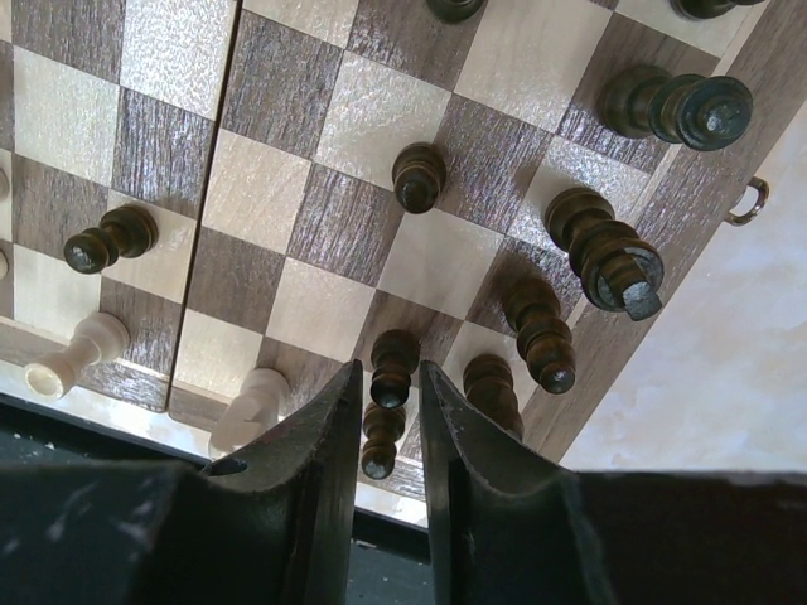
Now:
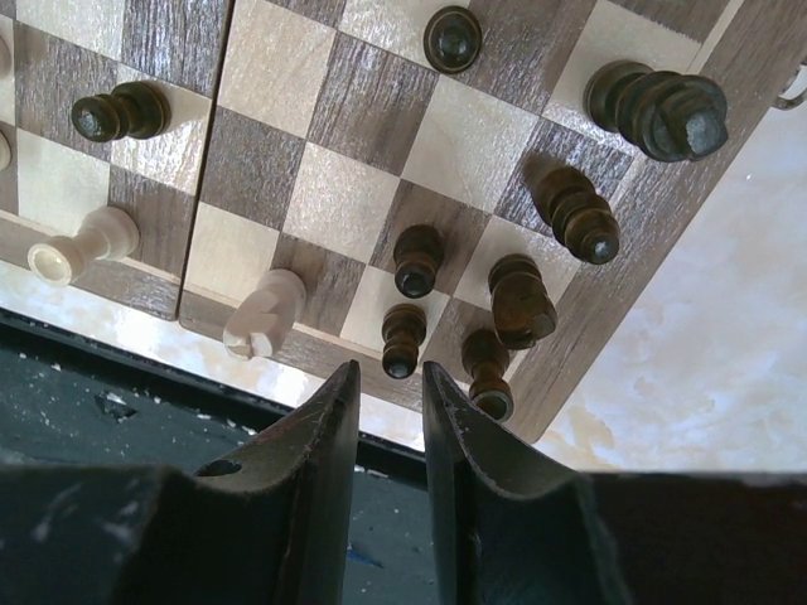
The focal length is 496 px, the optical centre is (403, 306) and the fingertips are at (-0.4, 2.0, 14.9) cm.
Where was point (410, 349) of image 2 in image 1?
[388, 451]
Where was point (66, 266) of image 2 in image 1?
[57, 382]
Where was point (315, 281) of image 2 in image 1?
[298, 379]
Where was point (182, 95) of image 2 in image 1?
[168, 216]
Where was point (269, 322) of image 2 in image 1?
[251, 431]
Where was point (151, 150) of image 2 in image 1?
[140, 265]
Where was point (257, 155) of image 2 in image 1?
[240, 269]
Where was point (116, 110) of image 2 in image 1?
[105, 243]
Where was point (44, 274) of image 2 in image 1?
[37, 389]
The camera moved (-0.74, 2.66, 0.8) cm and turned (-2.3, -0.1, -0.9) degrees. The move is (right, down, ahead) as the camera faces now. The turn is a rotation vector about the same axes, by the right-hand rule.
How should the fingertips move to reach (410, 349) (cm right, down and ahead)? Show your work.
Same point in image 1: (388, 451)
Lens distortion: small
Corrected for the turn = (388, 451) rotated by (2.3, 0.1, 0.9) degrees = (387, 429)
Disparity in y = 429 − 349 = 80 px
Pixels from centre = 429 − 306 = 123 px
Depth = (focal length × move down − pixels from centre × move ahead) / disparity = (496 × 2.66 − 123 × 0.8) / 80 = (1319.36 − 98.4) / 80 = 1220.96 / 80 = 15.3 cm
Right of the camera = (x − centre x) × depth / focal length = (410 − 403) × 15.3 / 496 = 0.2 cm
Down from the camera = (y − centre y) × depth / focal length = (349 − 306) × 15.3 / 496 = 1.3 cm
Offset = (right, down, depth) − fingertips = (0.2, 1.3, 15.3) − (-0.4, 2.0, 14.9) = (0.6, -0.7, 0.4) cm
Would the fingertips close on that exact spot? maybe
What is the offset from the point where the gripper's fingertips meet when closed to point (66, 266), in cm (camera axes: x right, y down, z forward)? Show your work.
Same point in image 1: (57, 382)
Lens distortion: small
Corrected for the turn = (57, 382) rotated by (2.3, 0.1, 0.9) degrees = (59, 356)
Disparity in y = 356 − 266 = 90 px
Pixels from centre = 356 − 306 = 50 px
Depth = (focal length × move down − pixels from centre × move ahead) / disparity = (496 × 2.66 − 50 × 0.8) / 90 = (1319.36 − 40) / 90 = 1279.36 / 90 = 14.2 cm
Right of the camera ≈ -9.8 cm
Down from the camera ≈ -1.2 cm
Offset = (right, down, depth) − fingertips = (-9.8, -1.2, 14.2) − (-0.4, 2.0, 14.9) = (-9.4, -3.2, -0.7) cm
Would the fingertips close on that exact spot? no
